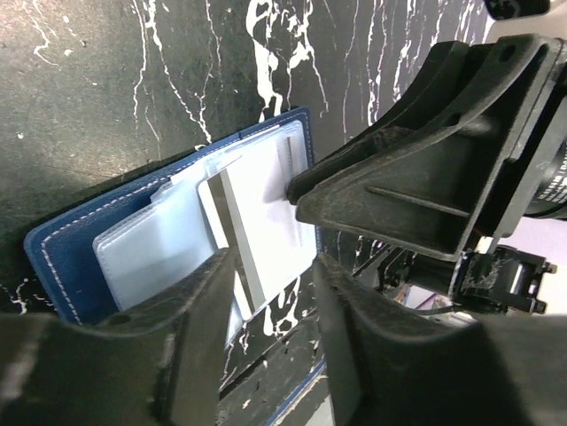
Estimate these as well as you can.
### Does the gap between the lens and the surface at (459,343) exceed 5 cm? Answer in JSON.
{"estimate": false}

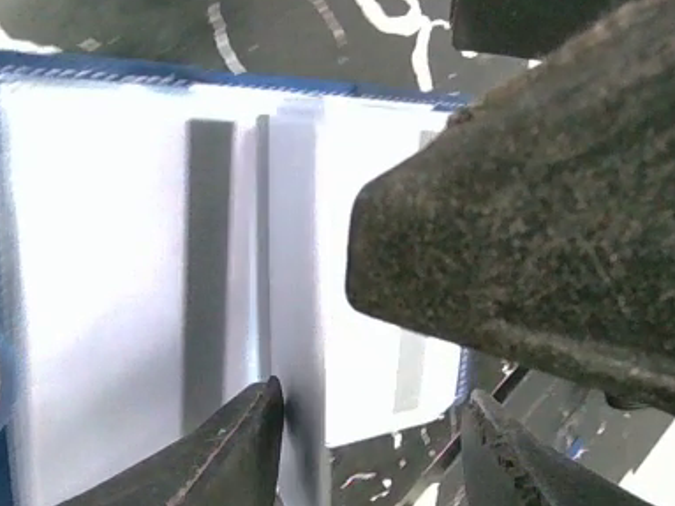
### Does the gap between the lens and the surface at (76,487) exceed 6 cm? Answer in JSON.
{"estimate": true}

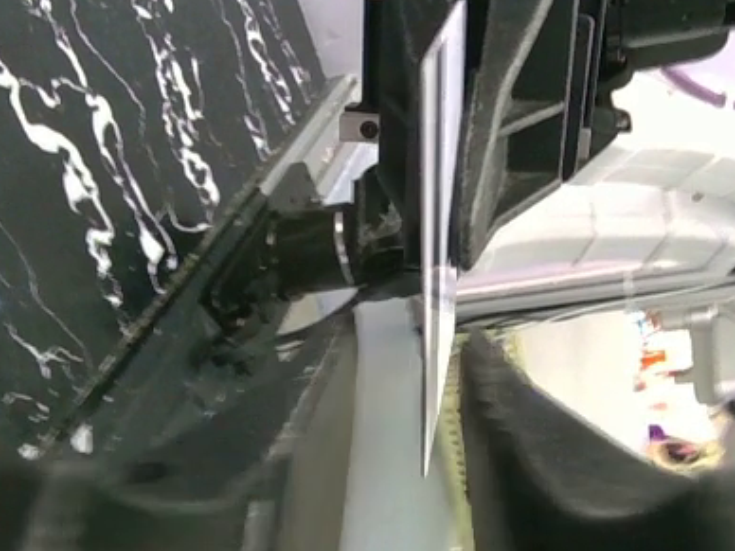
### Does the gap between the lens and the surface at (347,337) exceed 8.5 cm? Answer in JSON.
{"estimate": true}

